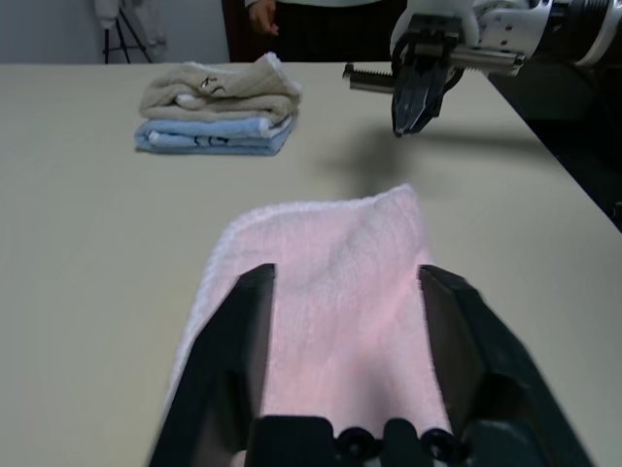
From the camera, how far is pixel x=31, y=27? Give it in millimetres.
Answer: Around 1654 millimetres.
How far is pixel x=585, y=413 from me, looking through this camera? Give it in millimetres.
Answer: I'd estimate 191 millimetres.
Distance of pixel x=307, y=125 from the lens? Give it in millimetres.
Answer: I'd say 484 millimetres.
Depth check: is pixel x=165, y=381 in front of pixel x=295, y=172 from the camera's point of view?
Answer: yes
